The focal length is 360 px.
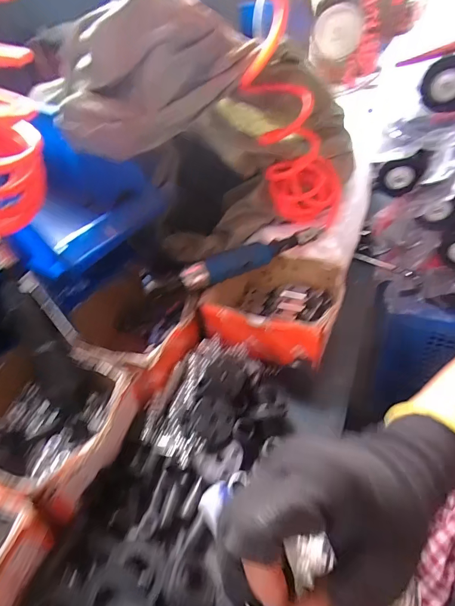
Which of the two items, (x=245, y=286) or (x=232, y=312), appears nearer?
(x=232, y=312)

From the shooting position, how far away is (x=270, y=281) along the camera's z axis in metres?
0.533

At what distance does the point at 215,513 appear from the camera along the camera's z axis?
296mm

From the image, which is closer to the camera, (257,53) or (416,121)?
(257,53)

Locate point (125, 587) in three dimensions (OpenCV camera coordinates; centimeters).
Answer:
(-7.4, 20.6, 25.8)

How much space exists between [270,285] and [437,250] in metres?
0.279

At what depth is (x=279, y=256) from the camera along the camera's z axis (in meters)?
0.511

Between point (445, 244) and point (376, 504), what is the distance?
50.4cm

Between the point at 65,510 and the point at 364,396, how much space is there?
65.2 cm

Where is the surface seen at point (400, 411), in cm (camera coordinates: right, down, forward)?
(12.0, 7.5, 24.7)

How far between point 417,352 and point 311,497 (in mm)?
676

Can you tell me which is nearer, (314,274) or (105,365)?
(105,365)

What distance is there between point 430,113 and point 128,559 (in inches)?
24.85

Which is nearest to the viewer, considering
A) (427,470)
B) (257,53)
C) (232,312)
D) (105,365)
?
(427,470)

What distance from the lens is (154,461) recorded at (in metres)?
0.347

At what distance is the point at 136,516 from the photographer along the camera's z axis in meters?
0.311

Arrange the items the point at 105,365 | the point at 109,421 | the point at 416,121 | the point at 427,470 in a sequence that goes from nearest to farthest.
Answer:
the point at 427,470
the point at 109,421
the point at 105,365
the point at 416,121

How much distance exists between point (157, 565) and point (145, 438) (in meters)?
0.106

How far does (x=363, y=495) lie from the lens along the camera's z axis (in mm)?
157

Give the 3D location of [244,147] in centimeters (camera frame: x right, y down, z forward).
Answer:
(2.5, -22.9, 52.5)

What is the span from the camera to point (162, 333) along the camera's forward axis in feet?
1.625

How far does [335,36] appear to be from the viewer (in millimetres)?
1007

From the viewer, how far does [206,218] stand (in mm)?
666
